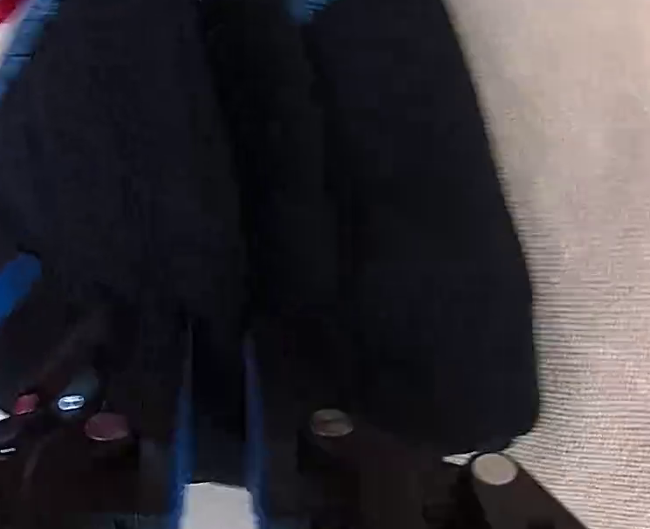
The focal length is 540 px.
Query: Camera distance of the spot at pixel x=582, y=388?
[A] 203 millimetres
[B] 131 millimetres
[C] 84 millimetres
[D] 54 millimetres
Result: [B] 131 millimetres
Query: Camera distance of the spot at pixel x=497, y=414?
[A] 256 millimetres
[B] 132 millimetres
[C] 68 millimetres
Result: [B] 132 millimetres
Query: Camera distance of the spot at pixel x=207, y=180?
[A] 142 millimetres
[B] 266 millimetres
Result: [A] 142 millimetres
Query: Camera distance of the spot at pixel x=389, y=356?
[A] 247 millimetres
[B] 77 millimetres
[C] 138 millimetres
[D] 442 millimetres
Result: [C] 138 millimetres
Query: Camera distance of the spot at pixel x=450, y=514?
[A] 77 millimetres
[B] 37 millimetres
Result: [A] 77 millimetres
